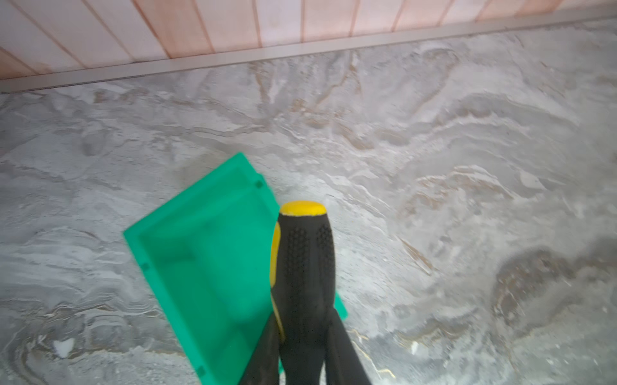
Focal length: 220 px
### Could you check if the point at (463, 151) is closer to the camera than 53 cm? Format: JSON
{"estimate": true}

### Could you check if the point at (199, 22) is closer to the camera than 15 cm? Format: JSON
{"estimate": false}

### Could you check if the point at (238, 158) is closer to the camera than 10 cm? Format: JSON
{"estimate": false}

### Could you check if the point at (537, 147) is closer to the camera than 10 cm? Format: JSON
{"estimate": false}

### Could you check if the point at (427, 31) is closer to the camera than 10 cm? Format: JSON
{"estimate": false}

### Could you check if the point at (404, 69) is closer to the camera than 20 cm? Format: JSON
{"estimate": false}

